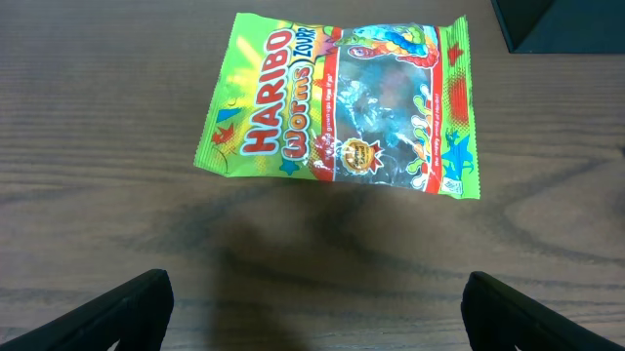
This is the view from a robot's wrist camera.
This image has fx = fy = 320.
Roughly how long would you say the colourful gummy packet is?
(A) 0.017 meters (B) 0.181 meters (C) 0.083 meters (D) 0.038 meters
B
